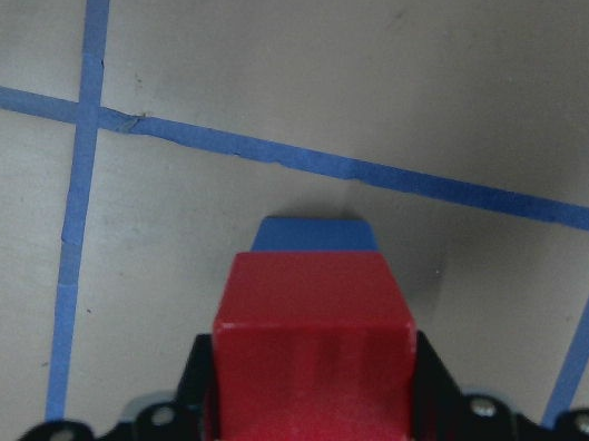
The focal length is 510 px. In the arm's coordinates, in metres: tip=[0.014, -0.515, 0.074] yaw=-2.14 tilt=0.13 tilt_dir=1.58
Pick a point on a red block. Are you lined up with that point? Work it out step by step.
Red block: at (315, 329)
Going straight down, the gripper lands at: (308, 363)
Error right in the image ≈ 0.003 m
Error up in the image ≈ 0.025 m
Image right, in the arm's axes = (cos(yaw), sin(yaw)) = (cos(-2.14), sin(-2.14)) = (-0.539, -0.842)
Image up, in the arm's axes = (-sin(yaw), cos(yaw)) = (0.842, -0.539)
Move = error right · image right + error up · image up = 0.003 · (-0.539, -0.842) + 0.025 · (0.842, -0.539) = (0.019, -0.016) m
New position = tip + move = (0.014, -0.515) + (0.019, -0.016) = (0.033, -0.531) m
Length of the move = √(0.019² + (-0.016)²) = 0.025 m
Lined up (within 0.02 m)? 0.025 ≥ 0.02, so no
